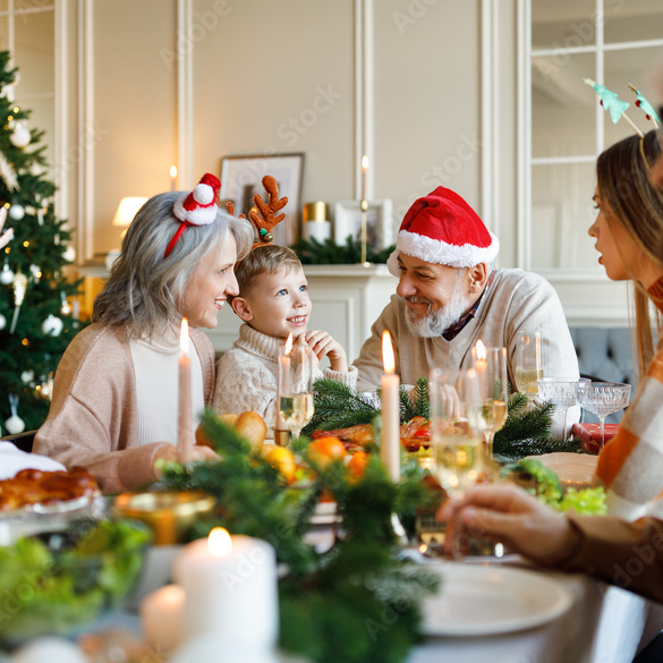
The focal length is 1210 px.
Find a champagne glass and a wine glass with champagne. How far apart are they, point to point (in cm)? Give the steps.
Champagne glass: at (456, 428), depth ≈ 187.6 cm
Wine glass with champagne: at (491, 392), depth ≈ 211.6 cm
Difference across the image ≈ 9.5 cm
Depth difference = 211.6 − 187.6 = 24.0 cm
Total distance = √(difference across the image² + depth difference²) = √(9.5² + 24.0²) = 25.8 cm
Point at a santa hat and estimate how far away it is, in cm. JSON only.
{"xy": [444, 232], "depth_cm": 367.1}
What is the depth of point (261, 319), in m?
3.27
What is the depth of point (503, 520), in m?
1.68
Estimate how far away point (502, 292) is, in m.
3.69
